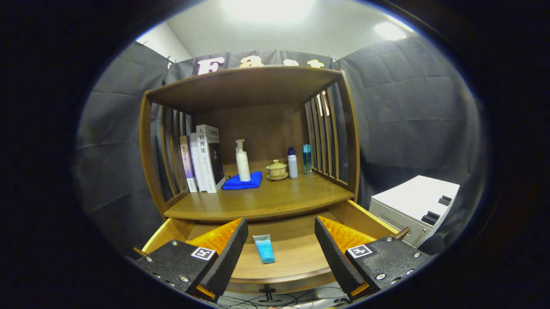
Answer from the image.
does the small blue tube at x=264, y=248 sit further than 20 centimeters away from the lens yep
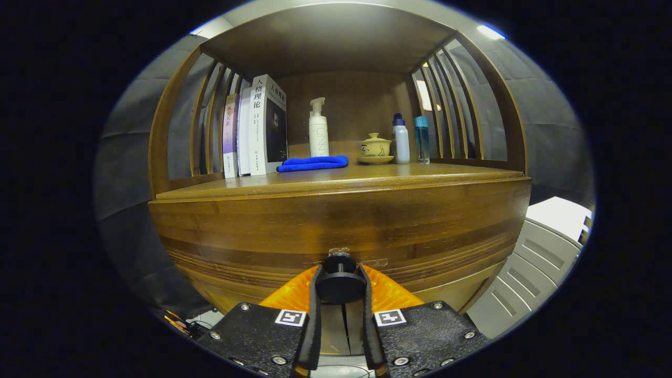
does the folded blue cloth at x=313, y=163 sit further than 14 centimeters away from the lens yep
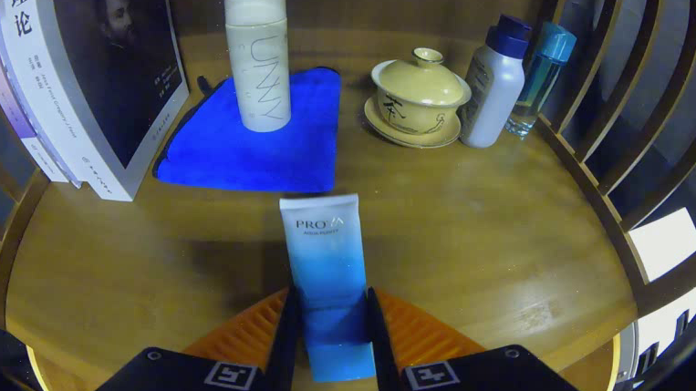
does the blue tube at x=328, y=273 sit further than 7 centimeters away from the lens yep
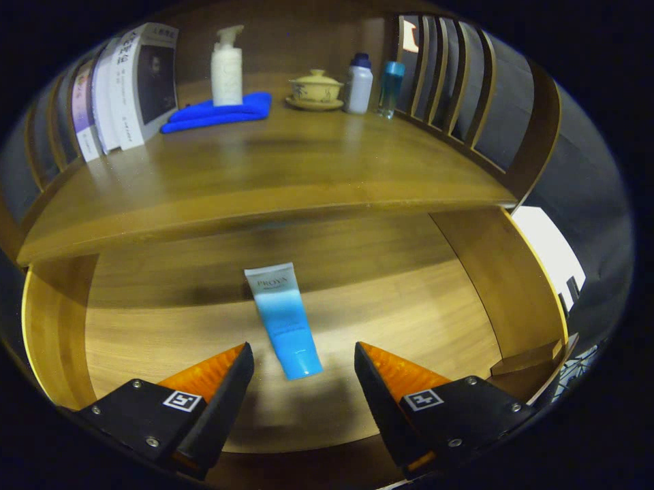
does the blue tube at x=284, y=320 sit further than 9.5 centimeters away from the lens yep
